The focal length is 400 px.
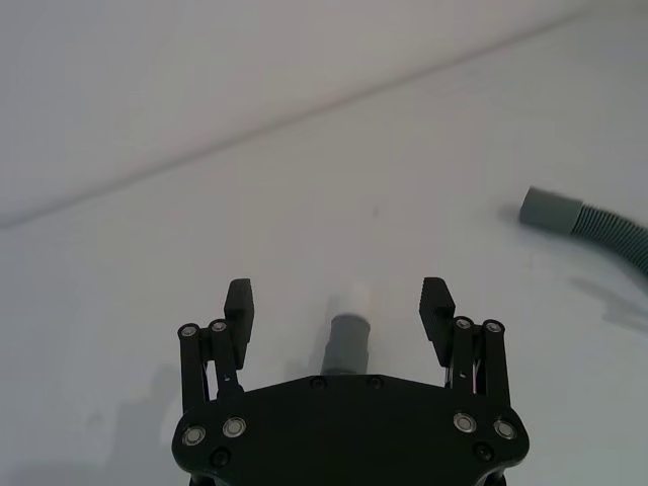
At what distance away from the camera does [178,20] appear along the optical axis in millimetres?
312

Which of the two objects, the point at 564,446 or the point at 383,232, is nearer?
the point at 564,446

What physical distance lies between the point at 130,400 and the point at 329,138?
0.34 metres

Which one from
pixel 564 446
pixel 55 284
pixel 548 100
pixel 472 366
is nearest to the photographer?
pixel 472 366

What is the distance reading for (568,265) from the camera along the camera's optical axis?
13.54 inches

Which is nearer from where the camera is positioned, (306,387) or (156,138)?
(306,387)

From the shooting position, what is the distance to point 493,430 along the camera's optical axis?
0.10 m

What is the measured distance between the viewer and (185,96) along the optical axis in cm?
35.0

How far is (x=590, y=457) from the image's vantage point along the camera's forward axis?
0.784ft

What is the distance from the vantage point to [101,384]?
27.4 centimetres

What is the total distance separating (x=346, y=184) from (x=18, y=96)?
0.927 ft

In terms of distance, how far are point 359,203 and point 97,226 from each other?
9.85 inches

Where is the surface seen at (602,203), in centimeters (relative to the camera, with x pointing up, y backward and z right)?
(4.1, -38.7, 27.5)

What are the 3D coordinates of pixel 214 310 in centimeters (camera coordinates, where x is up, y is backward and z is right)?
(-5.2, -31.5, -8.6)

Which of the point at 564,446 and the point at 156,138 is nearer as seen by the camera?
the point at 564,446

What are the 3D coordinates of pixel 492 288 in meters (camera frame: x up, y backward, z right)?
(-0.036, -0.327, 0.140)

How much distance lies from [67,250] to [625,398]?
451 mm

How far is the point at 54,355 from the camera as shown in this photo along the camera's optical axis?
29.0cm

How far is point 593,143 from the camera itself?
1.503 ft

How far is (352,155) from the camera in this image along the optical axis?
0.46 metres

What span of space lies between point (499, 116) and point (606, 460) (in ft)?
1.31

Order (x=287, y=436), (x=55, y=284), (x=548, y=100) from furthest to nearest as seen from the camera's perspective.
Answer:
(x=548, y=100)
(x=55, y=284)
(x=287, y=436)

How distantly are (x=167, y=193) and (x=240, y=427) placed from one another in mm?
343
